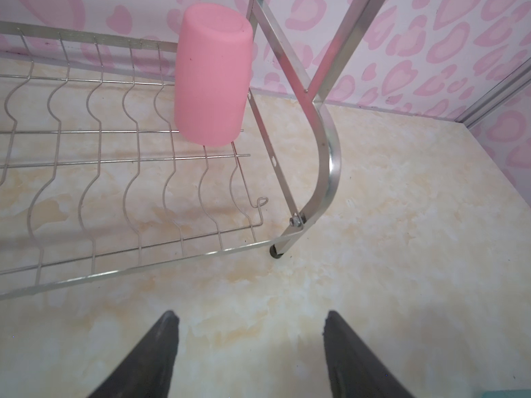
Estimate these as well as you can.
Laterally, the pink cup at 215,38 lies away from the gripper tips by 2.5 cm to the left.
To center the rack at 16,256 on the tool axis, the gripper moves 20.7 cm to the left and 5.2 cm down.
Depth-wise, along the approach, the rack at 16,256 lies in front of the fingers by 10.1 cm.
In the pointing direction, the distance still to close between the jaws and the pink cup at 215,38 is 16.6 cm.
